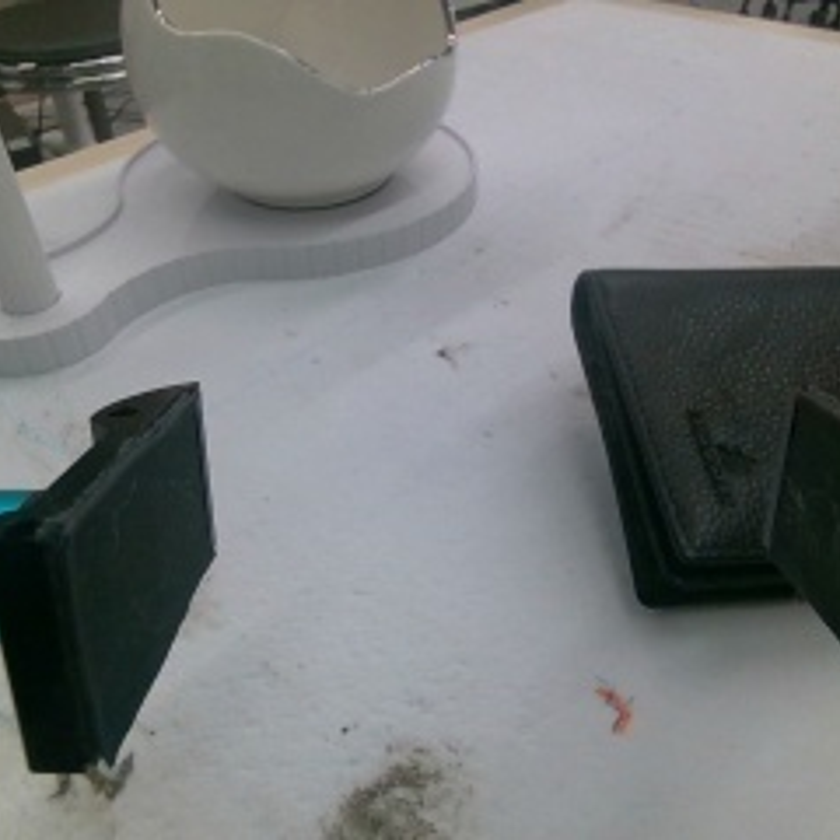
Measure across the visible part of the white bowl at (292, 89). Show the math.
True size ≈ 11.9 cm
Edge pixels: (141, 103), (446, 103)
Size in the image = 446 − 141 = 305 px
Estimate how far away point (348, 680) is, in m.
0.18
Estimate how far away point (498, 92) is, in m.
0.49
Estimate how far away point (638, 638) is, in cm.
18.4
